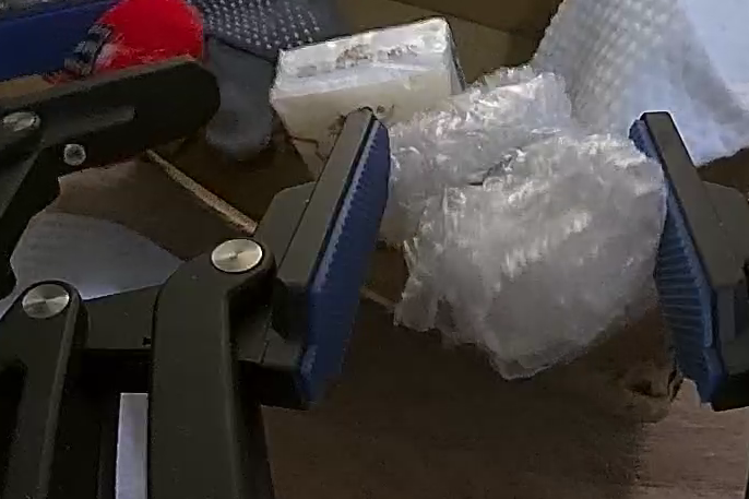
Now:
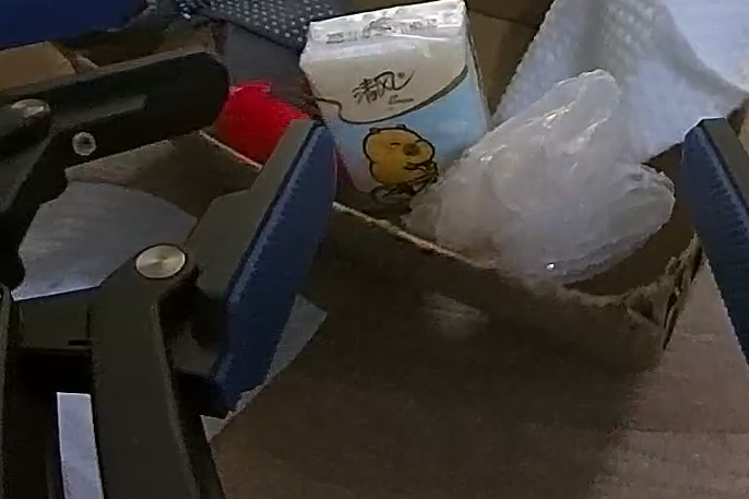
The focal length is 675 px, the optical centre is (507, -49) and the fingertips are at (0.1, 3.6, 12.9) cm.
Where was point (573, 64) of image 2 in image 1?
[574, 81]
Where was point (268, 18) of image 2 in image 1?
[250, 31]
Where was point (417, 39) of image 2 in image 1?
[397, 69]
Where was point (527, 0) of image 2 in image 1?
[525, 9]
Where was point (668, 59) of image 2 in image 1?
[678, 71]
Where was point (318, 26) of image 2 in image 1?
[289, 58]
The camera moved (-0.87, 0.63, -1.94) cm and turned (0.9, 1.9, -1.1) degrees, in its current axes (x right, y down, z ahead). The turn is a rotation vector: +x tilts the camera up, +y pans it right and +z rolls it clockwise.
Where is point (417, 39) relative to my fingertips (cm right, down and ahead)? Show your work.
Match in image 1: (397, 69)
Lens distortion: small
With the camera's turn undone = (397, 69) rotated by (-0.9, -1.9, 1.1) degrees = (371, 78)
Disparity in x = 371 − 417 = -46 px
Pixels from centre = 371 − 507 = -136 px
Depth = (focal length × move right − pixels from centre × move ahead) / disparity = (675 × (-0.87) − (-136) × (-1.94)) / (-46) = (-587.25 − 263.84) / (-46) = -851.09 / (-46) = 18.5 cm
Right of the camera = (x − centre x) × depth / focal length = (417 − 507) × 18.5 / 675 = -2.5 cm
Down from the camera = (y − centre y) × depth / focal length = (39 − (-49)) × 18.5 / 675 = 2.4 cm
From the fingertips = (right, down, depth) − fingertips = (-2.5, 2.4, 18.5) − (0.1, 3.6, 12.9) = (-2.6, -1.2, 5.6) cm
Would closing now pinch that exact spot? no
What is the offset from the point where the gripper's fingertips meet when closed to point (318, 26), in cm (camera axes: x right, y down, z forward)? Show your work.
Match in image 1: (289, 58)
Lens distortion: small
With the camera's turn undone = (289, 58) rotated by (-0.9, -1.9, 1.1) degrees = (261, 66)
Disparity in x = 261 − 318 = -57 px
Pixels from centre = 261 − 507 = -246 px
Depth = (focal length × move right − pixels from centre × move ahead) / disparity = (675 × (-0.87) − (-246) × (-1.94)) / (-57) = (-587.25 − 477.24) / (-57) = -1064.49 / (-57) = 18.7 cm
Right of the camera ≈ -5.4 cm
Down from the camera ≈ 2.1 cm
From the fingertips = (right, down, depth) − fingertips = (-5.4, 2.1, 18.7) − (0.1, 3.6, 12.9) = (-5.5, -1.5, 5.8) cm
Would closing now pinch that exact spot? no
